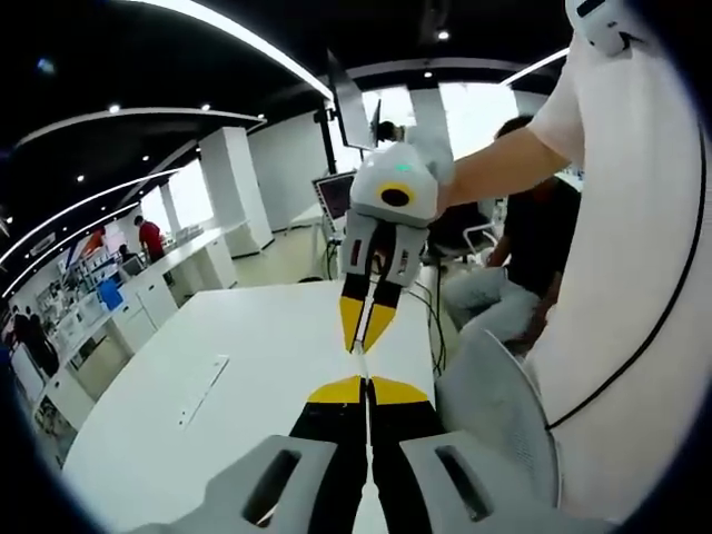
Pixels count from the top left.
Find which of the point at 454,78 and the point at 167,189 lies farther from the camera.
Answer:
The point at 167,189
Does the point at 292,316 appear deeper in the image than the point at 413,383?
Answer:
Yes
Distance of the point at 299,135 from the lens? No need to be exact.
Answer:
4.2 m
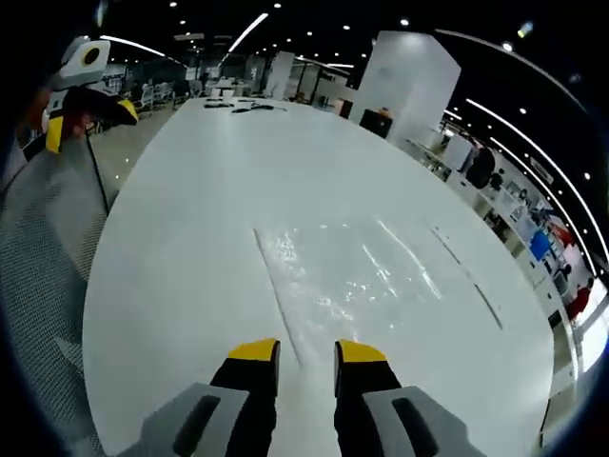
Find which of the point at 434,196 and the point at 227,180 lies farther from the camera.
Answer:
The point at 434,196
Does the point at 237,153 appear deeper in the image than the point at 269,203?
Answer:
Yes
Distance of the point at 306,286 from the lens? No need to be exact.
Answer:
0.2 m
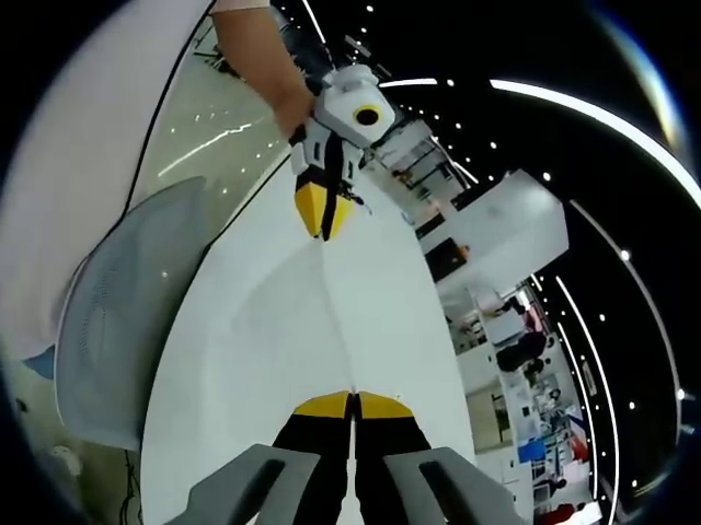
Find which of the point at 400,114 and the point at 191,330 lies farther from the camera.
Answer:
The point at 400,114
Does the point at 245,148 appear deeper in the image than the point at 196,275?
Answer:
Yes
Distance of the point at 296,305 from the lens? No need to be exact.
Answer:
0.5 m
